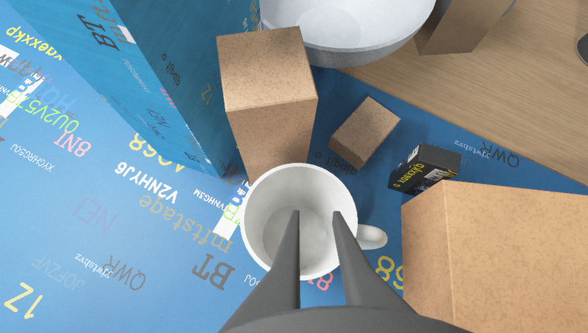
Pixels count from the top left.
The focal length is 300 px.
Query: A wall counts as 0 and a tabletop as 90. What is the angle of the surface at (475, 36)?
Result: 0 deg
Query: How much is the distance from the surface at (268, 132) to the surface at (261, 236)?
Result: 4.5 inches
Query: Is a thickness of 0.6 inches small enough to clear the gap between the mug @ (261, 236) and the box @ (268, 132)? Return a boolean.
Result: false
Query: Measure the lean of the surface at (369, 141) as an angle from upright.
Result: 90 deg
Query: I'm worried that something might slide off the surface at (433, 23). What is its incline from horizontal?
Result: 90 deg
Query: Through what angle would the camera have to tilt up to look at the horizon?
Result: 69 deg
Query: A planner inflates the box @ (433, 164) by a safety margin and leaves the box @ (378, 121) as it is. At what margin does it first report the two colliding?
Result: 1.0 inches
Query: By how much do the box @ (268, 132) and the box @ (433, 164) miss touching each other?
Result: 3.2 inches
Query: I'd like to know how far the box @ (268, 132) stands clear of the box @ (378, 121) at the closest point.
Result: 1.3 inches
